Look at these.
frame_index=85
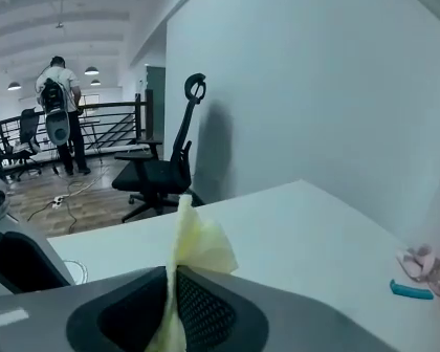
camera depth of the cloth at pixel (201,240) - 0.1 meters
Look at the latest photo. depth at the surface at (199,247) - 0.1 meters
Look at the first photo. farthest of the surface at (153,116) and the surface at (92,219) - the surface at (153,116)
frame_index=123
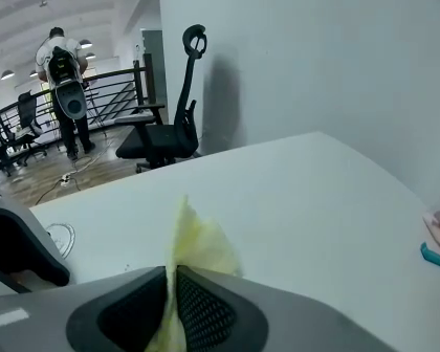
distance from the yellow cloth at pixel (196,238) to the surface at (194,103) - 1.1 meters
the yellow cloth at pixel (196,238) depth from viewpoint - 0.1 meters
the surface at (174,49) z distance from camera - 1.5 meters
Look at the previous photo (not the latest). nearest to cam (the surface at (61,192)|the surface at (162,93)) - the surface at (61,192)
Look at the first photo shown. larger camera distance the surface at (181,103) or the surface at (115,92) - the surface at (115,92)
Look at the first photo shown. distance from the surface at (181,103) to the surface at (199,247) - 1.8 meters
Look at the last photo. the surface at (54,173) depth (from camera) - 1.3 meters
